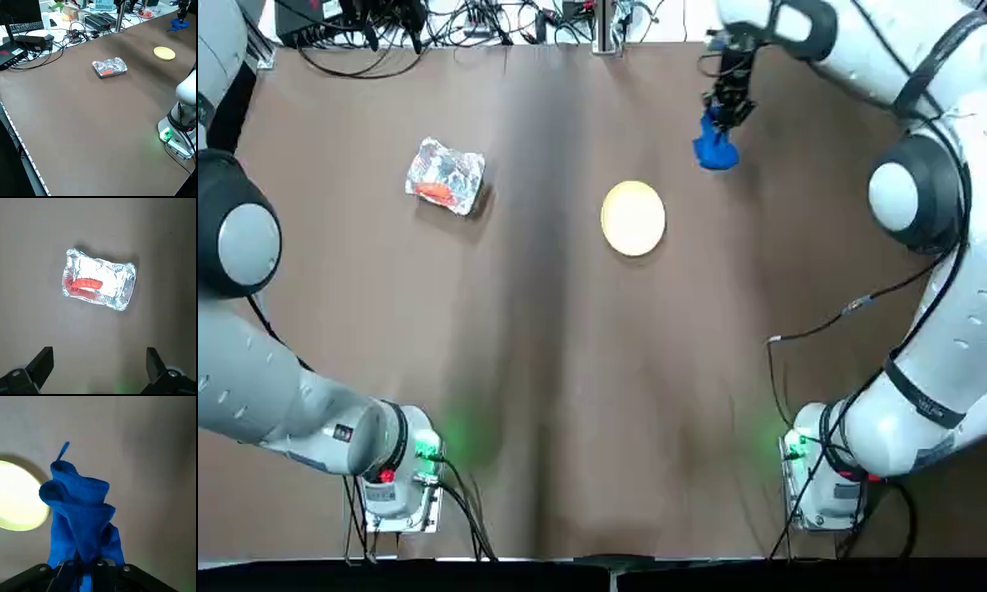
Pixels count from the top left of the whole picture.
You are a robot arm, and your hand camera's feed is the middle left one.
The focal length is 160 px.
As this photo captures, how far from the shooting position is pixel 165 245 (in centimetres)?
49.5

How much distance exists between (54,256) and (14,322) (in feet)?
0.976

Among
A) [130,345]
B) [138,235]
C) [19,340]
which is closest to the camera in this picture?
[138,235]

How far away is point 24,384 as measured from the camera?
83mm

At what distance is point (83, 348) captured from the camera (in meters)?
0.616

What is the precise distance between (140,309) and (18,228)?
1.606ft

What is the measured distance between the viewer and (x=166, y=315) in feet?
1.803

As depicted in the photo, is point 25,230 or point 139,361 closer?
point 25,230

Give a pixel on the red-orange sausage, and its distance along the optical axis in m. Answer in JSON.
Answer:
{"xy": [84, 285], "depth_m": 0.536}

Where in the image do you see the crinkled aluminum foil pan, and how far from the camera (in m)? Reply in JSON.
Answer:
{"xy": [120, 285], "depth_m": 0.515}

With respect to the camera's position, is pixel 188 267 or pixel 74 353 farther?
pixel 74 353

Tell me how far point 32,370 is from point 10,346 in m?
0.634

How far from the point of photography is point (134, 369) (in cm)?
61.6

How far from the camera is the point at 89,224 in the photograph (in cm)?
50.6

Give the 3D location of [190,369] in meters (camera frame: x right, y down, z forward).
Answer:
(0.363, 0.290, 0.590)

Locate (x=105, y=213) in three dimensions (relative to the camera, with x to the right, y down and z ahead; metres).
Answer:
(0.023, -0.257, 0.494)

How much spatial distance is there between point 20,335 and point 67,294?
0.280 meters

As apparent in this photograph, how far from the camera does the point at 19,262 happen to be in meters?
0.559

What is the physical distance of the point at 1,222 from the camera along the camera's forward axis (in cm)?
53.3
